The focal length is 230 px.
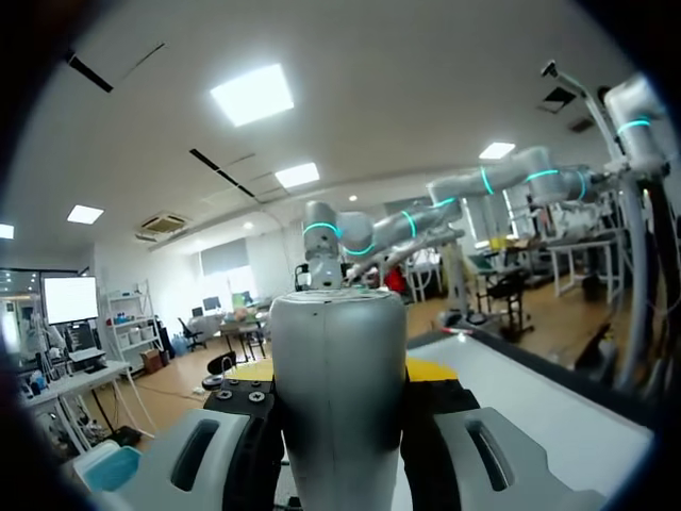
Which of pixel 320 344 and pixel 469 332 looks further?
pixel 469 332

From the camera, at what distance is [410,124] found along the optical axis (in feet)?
7.747

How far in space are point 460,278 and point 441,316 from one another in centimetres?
51.6

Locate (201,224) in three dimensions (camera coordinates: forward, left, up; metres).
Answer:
(3.865, 2.931, 0.800)

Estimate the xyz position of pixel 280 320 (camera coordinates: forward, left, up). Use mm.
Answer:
(76, 23, -20)

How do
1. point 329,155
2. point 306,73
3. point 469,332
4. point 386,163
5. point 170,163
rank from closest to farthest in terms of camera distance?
point 469,332
point 306,73
point 170,163
point 329,155
point 386,163

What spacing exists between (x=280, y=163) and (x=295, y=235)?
7.583 feet

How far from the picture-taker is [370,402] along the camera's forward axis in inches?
2.67

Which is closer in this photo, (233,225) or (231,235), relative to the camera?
(233,225)

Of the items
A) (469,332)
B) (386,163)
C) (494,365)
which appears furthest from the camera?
(386,163)

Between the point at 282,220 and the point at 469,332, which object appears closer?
the point at 469,332

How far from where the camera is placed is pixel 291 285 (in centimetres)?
484.6

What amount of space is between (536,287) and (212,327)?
6.842 m

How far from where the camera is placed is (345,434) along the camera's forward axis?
0.212 ft

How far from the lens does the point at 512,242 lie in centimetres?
354.5

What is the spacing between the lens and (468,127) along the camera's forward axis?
96.65 inches

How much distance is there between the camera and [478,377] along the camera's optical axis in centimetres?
41.3

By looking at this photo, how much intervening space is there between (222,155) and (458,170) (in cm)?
435.2

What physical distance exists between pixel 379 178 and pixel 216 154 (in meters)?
2.855

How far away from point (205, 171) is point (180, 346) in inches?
150.52

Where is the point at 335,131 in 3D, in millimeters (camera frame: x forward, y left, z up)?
(2316, 118, 1544)

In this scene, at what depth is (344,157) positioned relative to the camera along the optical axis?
3008 millimetres

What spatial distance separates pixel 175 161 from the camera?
5.754 feet
